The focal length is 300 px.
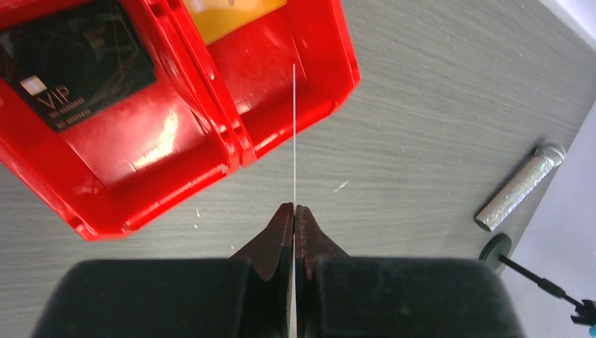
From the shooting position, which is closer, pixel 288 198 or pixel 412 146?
pixel 288 198

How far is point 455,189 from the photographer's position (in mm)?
554

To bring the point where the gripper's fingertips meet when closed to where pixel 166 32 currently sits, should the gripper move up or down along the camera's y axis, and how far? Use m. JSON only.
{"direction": "up", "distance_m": 0.101}

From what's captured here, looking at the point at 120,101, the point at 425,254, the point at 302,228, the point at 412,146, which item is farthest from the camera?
the point at 425,254

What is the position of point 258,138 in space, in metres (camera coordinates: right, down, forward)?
(-0.037, -0.029, 0.283)

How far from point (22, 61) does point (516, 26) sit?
602mm

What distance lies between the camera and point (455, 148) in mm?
506

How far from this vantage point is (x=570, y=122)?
682 mm

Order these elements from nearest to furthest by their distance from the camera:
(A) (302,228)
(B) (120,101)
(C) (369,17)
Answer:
(A) (302,228) → (B) (120,101) → (C) (369,17)

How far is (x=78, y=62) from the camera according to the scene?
0.22 meters

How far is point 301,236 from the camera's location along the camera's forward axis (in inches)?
3.81

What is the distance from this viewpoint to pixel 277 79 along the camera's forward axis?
30.8 cm

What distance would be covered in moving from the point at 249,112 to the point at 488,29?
0.38 m

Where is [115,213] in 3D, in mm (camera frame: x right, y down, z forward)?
(-152, 36, 252)

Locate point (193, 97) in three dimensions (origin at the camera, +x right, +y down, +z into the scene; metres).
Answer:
(-0.071, -0.049, 0.208)

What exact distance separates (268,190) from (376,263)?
328 mm

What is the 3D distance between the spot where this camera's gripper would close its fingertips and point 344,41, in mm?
158

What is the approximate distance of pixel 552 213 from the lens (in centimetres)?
77.6

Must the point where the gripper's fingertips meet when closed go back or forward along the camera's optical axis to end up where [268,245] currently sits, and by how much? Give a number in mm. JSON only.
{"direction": "back", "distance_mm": 61}

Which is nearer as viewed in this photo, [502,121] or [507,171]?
[502,121]

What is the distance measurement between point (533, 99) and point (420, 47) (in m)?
0.34

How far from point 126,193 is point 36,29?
0.450ft

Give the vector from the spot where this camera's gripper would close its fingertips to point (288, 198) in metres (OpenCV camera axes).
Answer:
(-0.008, 0.018, 0.228)

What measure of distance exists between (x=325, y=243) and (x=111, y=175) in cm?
24.8

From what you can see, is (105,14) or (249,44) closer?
(105,14)

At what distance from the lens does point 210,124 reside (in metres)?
0.22

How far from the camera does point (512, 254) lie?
2.766 feet
